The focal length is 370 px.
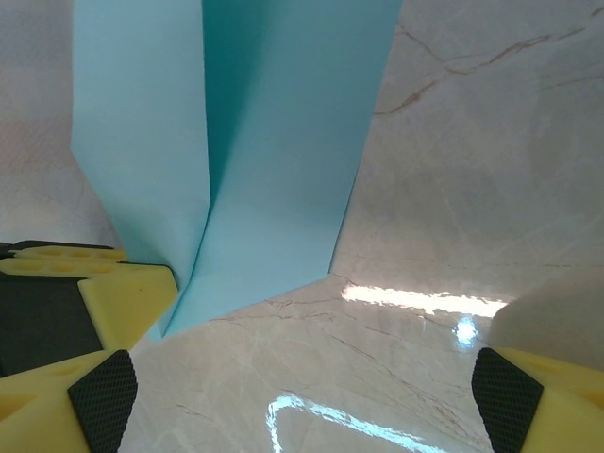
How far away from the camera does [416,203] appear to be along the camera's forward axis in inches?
3.88

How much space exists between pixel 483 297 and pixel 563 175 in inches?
1.37

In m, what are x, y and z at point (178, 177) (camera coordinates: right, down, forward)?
(-0.047, -0.020, 0.148)

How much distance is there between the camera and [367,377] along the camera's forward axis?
125mm

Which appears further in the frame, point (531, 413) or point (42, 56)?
point (42, 56)

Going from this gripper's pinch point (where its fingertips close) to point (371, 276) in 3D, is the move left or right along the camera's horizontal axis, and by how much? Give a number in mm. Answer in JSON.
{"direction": "right", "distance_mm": 21}

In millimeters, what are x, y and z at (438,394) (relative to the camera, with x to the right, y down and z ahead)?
(42, 50, 110)

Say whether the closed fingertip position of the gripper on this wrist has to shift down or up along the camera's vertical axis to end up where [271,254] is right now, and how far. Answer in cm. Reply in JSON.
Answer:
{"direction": "up", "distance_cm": 2.5}

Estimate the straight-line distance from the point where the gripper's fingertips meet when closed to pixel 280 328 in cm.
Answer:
5.3

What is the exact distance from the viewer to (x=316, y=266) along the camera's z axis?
125 mm

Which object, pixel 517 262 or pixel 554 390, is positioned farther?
pixel 517 262

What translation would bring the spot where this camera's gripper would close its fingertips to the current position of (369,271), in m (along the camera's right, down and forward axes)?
(0.020, -0.022, 0.020)

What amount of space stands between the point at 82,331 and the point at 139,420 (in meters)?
0.17

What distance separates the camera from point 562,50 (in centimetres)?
7.2

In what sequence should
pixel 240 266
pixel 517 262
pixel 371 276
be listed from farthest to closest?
1. pixel 240 266
2. pixel 371 276
3. pixel 517 262

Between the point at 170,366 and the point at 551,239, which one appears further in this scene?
the point at 170,366

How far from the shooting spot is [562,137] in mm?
76

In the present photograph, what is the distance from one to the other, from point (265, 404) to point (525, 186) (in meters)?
0.14

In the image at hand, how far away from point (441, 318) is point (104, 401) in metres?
0.09

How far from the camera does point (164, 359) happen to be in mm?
211

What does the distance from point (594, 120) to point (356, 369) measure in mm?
97

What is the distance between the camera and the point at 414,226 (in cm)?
10.1

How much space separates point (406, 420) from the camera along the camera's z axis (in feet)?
0.40

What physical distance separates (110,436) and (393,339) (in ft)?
0.26

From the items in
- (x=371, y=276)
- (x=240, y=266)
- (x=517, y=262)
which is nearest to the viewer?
(x=517, y=262)

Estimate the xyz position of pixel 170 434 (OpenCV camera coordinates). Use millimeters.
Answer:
(-82, 132, 236)

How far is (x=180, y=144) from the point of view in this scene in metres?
0.14
